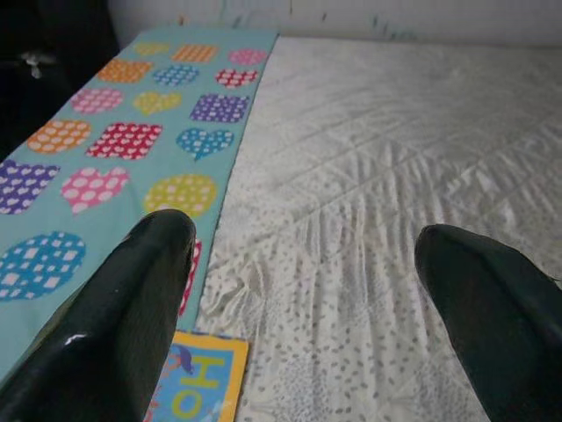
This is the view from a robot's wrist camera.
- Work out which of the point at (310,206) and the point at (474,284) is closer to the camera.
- the point at (474,284)
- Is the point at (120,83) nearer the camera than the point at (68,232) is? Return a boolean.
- false
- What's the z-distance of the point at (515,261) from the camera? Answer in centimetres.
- approximately 7.2 centimeters
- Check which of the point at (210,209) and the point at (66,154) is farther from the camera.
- the point at (66,154)
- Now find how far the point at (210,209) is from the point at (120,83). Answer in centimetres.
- approximately 58.2 centimeters
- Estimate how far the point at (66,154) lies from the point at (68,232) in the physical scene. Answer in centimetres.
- approximately 24.3 centimeters
